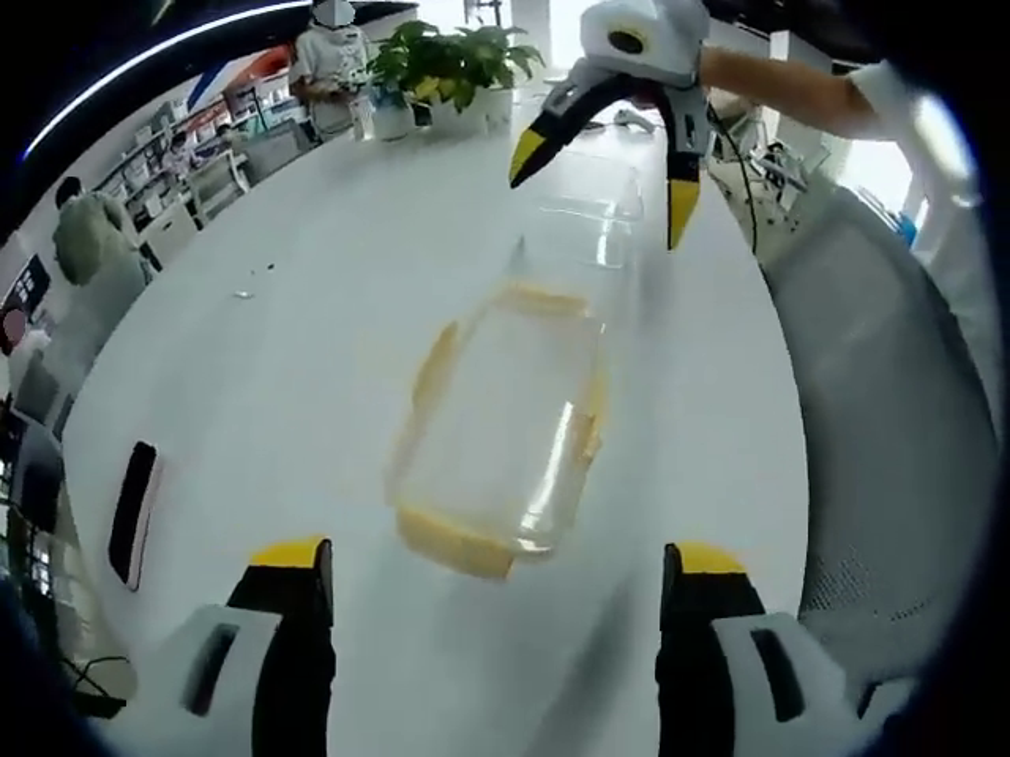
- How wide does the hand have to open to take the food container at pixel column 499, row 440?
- 11.8 cm.
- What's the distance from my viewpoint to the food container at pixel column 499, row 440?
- 19.6 cm.
